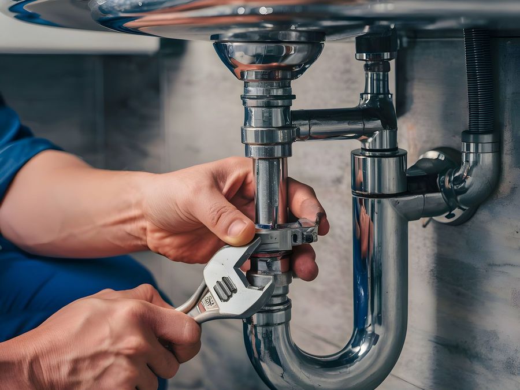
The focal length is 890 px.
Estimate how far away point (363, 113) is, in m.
0.79
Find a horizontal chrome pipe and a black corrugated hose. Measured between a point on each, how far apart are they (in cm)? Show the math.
Horizontal chrome pipe: pixel (351, 123), depth ≈ 78.7 cm
Black corrugated hose: pixel (479, 80), depth ≈ 79.1 cm
Difference in the image plane ≈ 12.1 cm
Depth difference = 79.1 − 78.7 = 0.4 cm
Total distance = √(difference in the image plane² + depth difference²) = √(12.1² + 0.4²) = 12.1 cm
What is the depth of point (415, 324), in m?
0.97
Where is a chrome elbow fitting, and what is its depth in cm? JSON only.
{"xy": [472, 172], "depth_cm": 81.7}
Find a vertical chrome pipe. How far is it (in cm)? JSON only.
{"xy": [270, 190], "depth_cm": 75.7}
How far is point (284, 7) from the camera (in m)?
0.60
